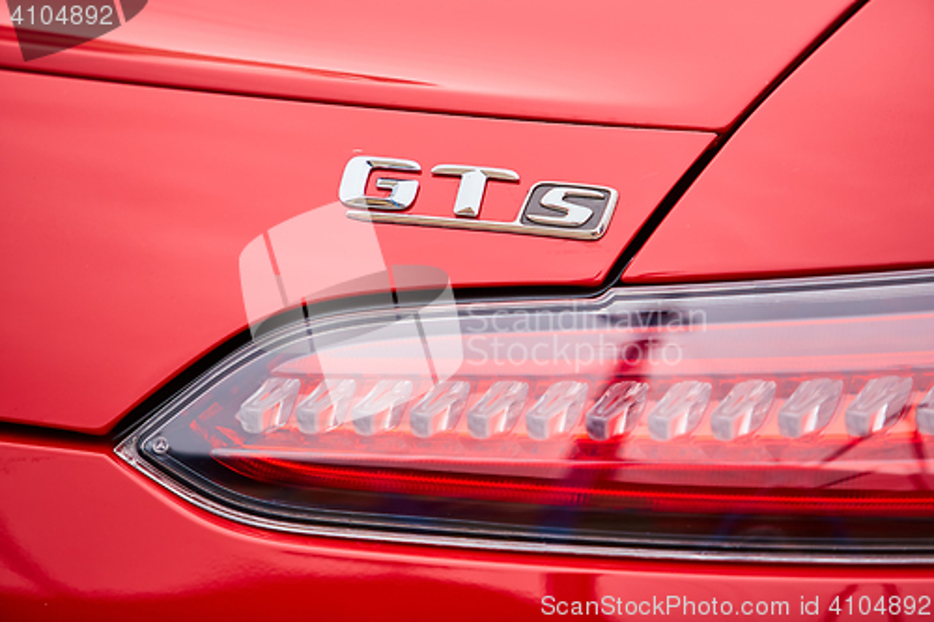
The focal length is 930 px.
Camera distance of the clear lens section @ x=809, y=408? Reply in plain English.
46.4 cm or so.
What's the distance to the led light element @ x=742, y=409 from the camera position? Reply in plain English.
About 46.8 cm.
Judging from the image, how far is the chrome gt s badge @ x=473, y=182 from the clear lens section @ x=809, y=408? Reply in plain English.
Approximately 20.8 cm.
Give the depth of pixel x=774, y=98 relative to the camera. Reply in plain English.
It's about 49.9 cm away.
Distance, the led light element @ x=742, y=409 to pixel x=693, y=180? Reply in plain English.
Somewhere around 12.4 cm.
How far back from the lens is the chrome gt s badge @ x=473, y=182? Reply in plain English.
It's about 49.8 cm away.
I want to know how far pixel x=55, y=38 is from the camera. Reply in plain English.
Somewhere near 52.9 cm.
